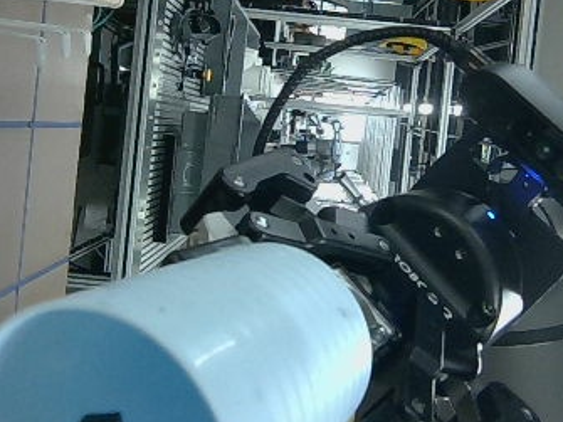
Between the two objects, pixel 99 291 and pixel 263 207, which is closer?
pixel 99 291

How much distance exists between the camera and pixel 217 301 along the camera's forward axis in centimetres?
16.8

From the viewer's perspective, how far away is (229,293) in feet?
0.570

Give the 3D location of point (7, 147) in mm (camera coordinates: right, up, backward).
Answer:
(-373, 88, -1067)

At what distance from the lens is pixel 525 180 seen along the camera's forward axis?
0.309 meters

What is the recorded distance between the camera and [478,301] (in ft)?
0.955

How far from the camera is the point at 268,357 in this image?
16.5 cm

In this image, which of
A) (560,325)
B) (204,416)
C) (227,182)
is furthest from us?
(560,325)

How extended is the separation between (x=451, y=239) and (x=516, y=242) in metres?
0.040

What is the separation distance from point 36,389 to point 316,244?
0.129 m

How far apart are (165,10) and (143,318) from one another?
6.294ft

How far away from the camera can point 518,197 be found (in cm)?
31.3

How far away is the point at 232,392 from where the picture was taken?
14.8 centimetres

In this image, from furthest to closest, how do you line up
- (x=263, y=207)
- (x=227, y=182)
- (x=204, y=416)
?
(x=263, y=207)
(x=227, y=182)
(x=204, y=416)

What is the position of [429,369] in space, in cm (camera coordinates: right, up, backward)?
(4.8, -5.1, -25.6)

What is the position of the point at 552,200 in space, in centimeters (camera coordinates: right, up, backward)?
(10.6, 0.4, -30.4)

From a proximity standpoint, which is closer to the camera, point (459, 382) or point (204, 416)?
point (204, 416)

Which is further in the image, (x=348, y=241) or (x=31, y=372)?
(x=348, y=241)

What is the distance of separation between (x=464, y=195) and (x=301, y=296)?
0.150 metres

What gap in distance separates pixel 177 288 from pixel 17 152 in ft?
3.323

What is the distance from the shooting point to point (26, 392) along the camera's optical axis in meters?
0.156

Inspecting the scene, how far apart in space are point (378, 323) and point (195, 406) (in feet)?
0.423

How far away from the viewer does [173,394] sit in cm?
14.6
